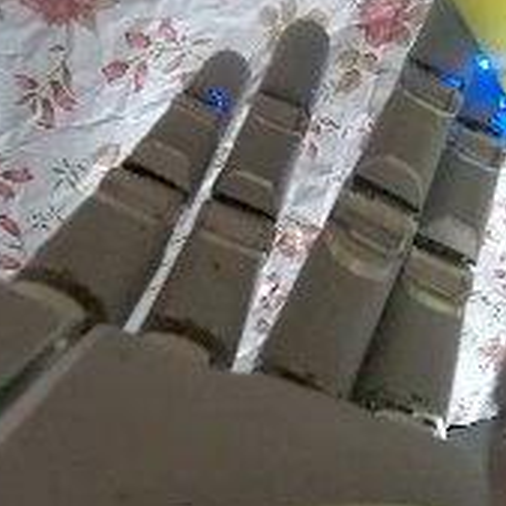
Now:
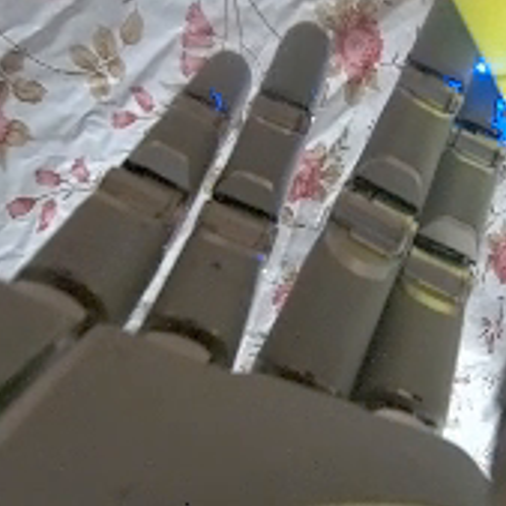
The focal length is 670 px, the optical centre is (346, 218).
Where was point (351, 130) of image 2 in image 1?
out of view
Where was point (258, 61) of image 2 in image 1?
out of view
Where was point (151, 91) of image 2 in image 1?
out of view
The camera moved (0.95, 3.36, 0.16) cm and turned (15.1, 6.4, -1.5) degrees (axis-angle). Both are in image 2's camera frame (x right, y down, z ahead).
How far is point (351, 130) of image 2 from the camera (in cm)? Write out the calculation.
Match in image 1: out of view, so can't triangulate
Depth by eye ≈ 64.7 cm
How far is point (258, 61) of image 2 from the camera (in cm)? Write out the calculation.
Match in image 1: out of view, so can't triangulate
Depth by eye ≈ 59.0 cm
